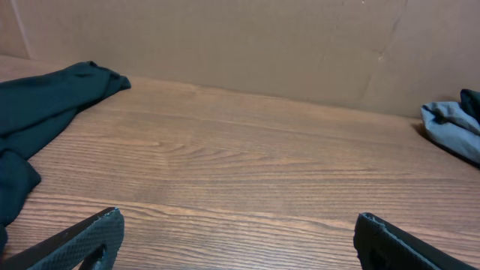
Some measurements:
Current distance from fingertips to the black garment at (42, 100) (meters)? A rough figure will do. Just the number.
0.43
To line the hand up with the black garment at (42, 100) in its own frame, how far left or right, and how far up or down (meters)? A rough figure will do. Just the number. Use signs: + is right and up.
-0.31, -0.04
